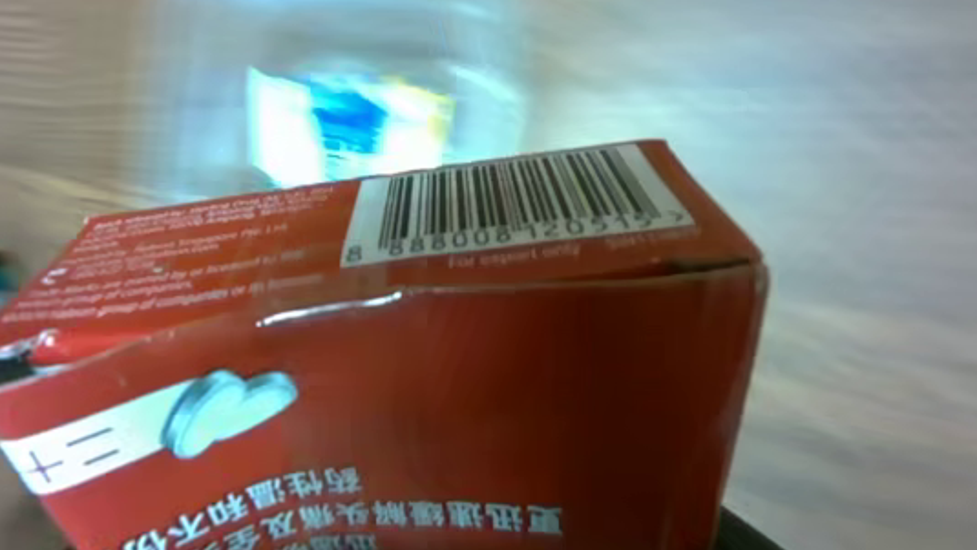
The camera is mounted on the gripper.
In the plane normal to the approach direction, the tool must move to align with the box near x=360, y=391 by 0.005 m left and 0.039 m up.
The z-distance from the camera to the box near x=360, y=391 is 0.053 m.
